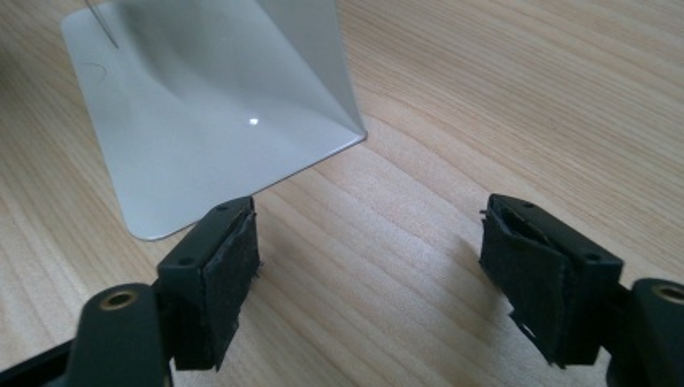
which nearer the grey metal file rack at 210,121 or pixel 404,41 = grey metal file rack at 210,121
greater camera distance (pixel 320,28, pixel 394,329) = pixel 320,28
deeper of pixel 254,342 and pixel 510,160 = pixel 510,160
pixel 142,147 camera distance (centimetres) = 12.7
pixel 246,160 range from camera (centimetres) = 12.4
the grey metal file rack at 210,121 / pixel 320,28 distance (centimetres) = 6.9
